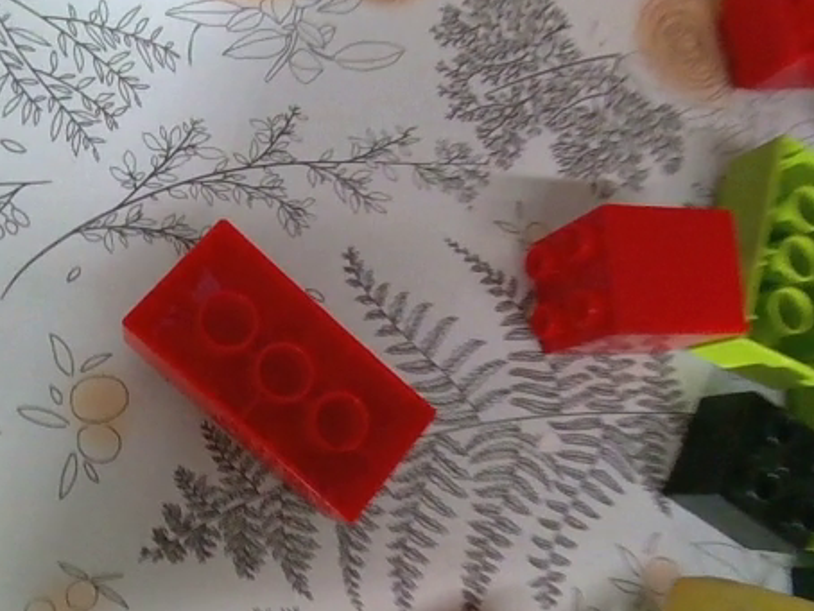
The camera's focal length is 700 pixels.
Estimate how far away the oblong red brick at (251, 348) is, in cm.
14.9
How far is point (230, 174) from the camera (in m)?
0.176
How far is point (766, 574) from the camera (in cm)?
19.8
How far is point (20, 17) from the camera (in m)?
0.169
